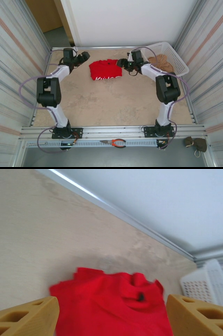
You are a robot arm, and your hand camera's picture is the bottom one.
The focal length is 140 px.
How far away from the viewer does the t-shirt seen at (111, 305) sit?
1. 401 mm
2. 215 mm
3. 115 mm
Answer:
2
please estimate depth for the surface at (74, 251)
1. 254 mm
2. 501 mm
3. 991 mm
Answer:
1
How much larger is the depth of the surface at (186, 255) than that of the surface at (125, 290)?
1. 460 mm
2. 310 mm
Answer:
1
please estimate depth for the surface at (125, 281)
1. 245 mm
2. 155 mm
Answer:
1
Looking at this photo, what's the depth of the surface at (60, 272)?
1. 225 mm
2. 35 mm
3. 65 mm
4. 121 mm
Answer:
1
